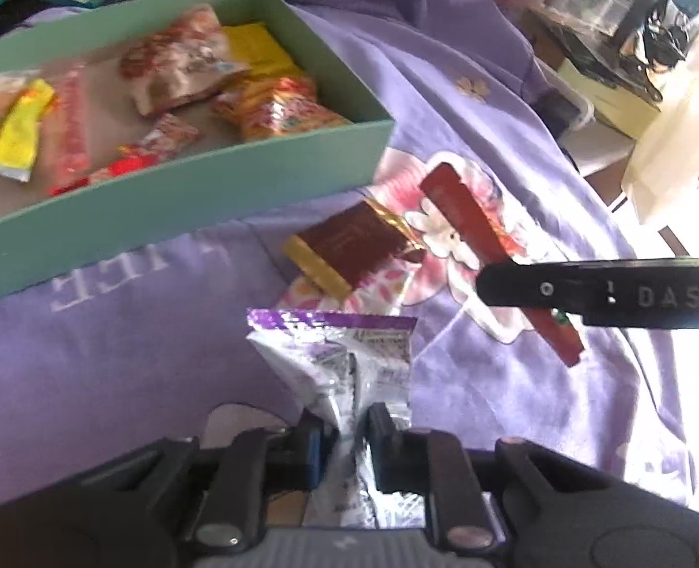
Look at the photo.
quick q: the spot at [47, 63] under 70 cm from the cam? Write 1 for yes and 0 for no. 1
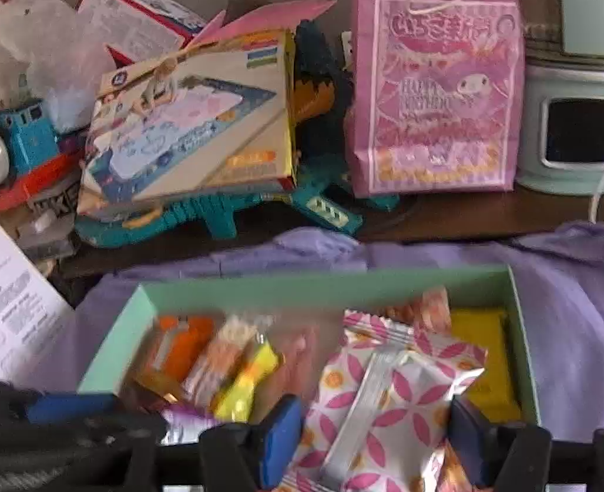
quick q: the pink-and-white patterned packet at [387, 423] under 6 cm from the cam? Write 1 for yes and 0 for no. 0
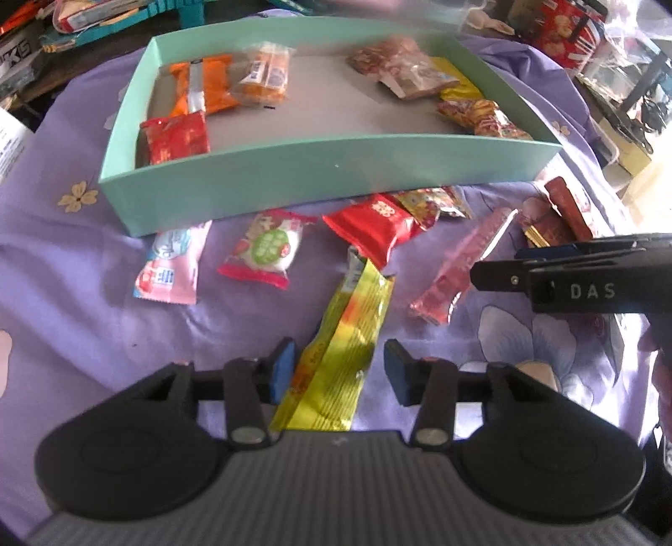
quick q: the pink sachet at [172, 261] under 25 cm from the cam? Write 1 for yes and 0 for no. 1
